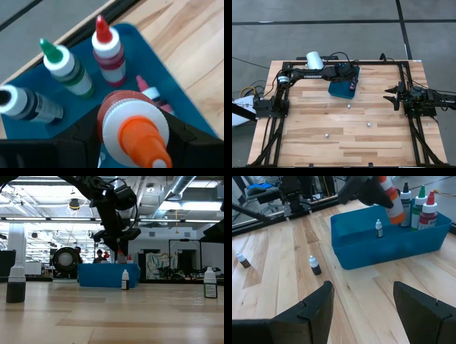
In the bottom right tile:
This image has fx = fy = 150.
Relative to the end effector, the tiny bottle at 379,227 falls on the right.
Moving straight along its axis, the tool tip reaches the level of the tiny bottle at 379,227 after 12.8 inches.
